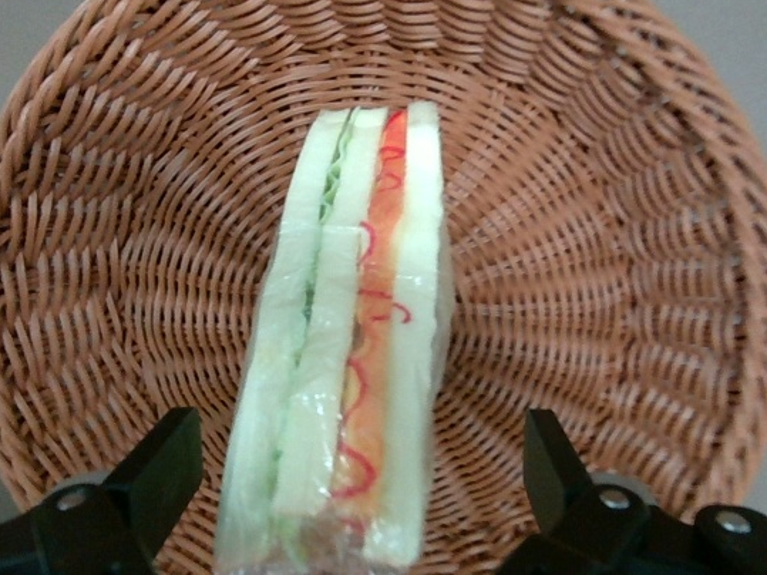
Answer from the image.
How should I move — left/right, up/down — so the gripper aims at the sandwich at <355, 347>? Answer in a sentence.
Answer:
0.2 cm to the left and 2.8 cm up should do it.
